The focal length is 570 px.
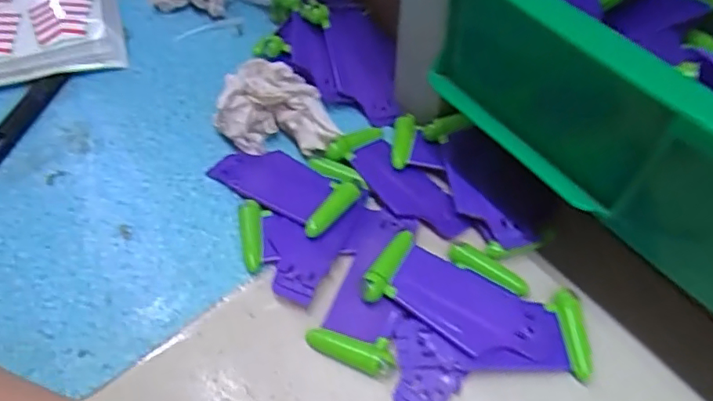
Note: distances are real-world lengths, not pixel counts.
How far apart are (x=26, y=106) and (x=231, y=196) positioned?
0.17 m

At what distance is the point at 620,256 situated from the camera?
313 mm

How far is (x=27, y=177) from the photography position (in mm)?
341

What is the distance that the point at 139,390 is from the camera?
0.26 metres

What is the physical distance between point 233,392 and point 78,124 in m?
0.21

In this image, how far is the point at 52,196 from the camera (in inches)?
13.02

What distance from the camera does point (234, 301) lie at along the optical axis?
29.2cm

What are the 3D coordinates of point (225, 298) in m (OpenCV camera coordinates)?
(-0.067, 0.050, 0.293)

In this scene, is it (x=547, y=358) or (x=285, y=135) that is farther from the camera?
(x=285, y=135)

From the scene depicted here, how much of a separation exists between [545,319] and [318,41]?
225mm

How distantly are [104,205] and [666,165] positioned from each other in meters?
0.28

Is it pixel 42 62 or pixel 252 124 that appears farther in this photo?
pixel 42 62

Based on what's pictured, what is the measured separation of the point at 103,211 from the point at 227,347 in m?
0.11

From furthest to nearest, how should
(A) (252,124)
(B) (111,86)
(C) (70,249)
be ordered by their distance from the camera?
(B) (111,86)
(A) (252,124)
(C) (70,249)

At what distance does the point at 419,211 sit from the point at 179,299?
0.14m

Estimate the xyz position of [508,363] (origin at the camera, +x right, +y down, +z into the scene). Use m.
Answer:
(0.071, 0.076, 0.264)

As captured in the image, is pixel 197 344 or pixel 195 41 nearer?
pixel 197 344

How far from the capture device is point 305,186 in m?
0.32

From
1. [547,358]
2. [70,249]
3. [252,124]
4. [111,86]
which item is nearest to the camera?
[547,358]

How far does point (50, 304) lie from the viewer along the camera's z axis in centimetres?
28.9

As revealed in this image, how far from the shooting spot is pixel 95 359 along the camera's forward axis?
10.74 inches

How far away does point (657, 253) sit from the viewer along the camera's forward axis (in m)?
0.23

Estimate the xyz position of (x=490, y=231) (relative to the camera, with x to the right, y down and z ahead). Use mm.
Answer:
(71, 17, 305)
